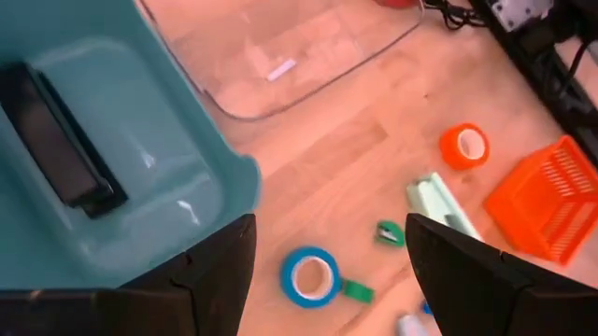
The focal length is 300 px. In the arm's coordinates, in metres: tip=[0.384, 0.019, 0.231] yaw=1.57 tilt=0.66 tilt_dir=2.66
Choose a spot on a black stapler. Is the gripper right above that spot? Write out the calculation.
Black stapler: at (57, 138)
Going straight down, the gripper lands at: (239, 235)
Gap right in the picture ≈ -0.158 m
Gap up in the picture ≈ 0.075 m
Picture right, in the arm's axes = (cos(yaw), sin(yaw)) = (cos(1.57), sin(1.57)) = (0.001, 1.000)
Picture up, in the arm's axes = (-sin(yaw), cos(yaw)) = (-1.000, 0.001)
Move = gap right × picture right + gap up × picture up = -0.158 × (0.001, 1.000) + 0.075 × (-1.000, 0.001) = (-0.075, -0.158) m
Target = tip + move = (0.384, 0.019) + (-0.075, -0.158) = (0.309, -0.139) m
Length of the move = √((-0.075)² + (-0.158)²) = 0.175 m
Lined up (within 0.02 m)? 0.175 ≥ 0.02, so no
